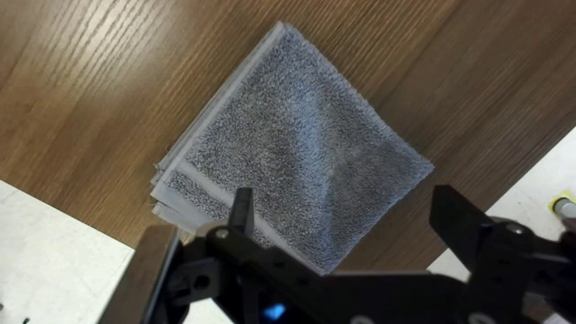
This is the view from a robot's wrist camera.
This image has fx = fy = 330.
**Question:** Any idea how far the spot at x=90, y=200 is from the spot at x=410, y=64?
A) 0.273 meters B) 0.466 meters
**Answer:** A

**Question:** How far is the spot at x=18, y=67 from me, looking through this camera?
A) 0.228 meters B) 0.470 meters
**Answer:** A

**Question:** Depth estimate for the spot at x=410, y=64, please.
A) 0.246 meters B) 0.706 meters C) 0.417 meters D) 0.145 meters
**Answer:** A

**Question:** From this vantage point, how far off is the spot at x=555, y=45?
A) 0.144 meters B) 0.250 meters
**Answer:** B

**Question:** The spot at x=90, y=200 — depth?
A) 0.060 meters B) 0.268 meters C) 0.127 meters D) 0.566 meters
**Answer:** B

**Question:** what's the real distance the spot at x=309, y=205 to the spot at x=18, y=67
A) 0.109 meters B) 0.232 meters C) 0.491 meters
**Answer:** B

